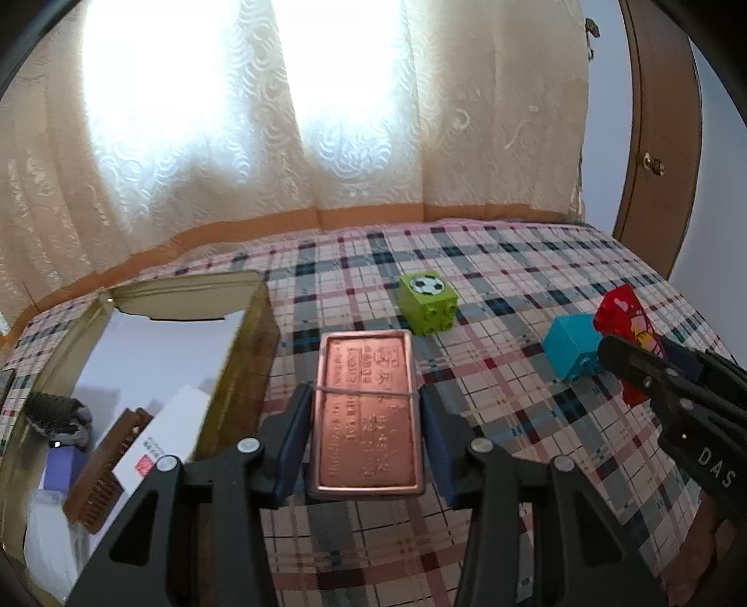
camera to the flat copper-coloured embossed tin near [365, 413] distance pls
Report lengths in cm. Roughly is fine. Answer in JSON.
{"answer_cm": 10}
How much jaw opening does the flat copper-coloured embossed tin near [365, 413] require? Report lengths in cm. Roughly is fine. Answer in JSON.
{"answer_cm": 4}
depth check: the white carton near [158, 444] vs the patterned curtain near [280, 140], which is farther
Answer in JSON.
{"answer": "patterned curtain"}
